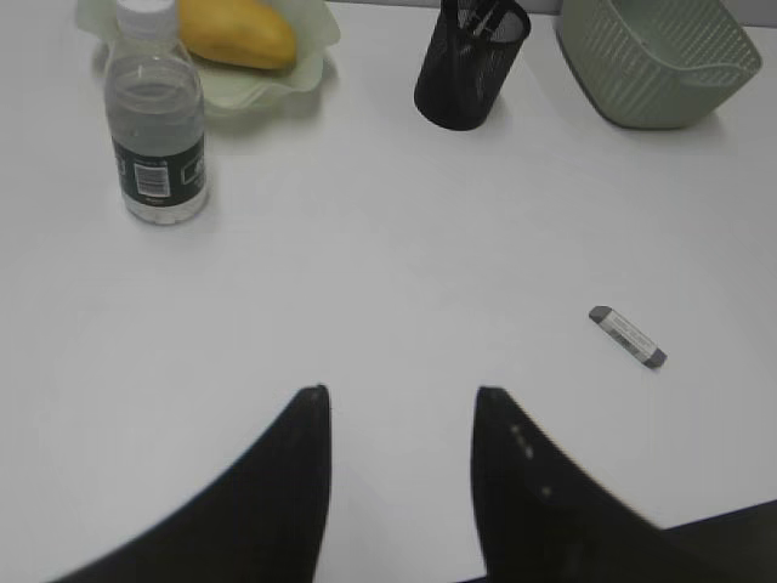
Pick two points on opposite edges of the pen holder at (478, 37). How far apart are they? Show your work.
Actual span ~ 7.2 cm
Edges: (429, 48), (506, 72)
Apparent span = sqrt((506 - 429)**2 + (72 - 48)**2) = 81 px
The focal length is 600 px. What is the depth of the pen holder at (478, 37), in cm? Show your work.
Distance = focal length * actual span / apparent span = 600 * 7.2 / 81 = 53.3 cm
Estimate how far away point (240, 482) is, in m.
0.082
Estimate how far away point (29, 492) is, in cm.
33.4
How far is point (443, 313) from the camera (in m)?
0.458
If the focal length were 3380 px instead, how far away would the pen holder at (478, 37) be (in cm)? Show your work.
Distance = focal length * actual span / apparent span = 3380 * 7.2 / 81 = 300.4 cm
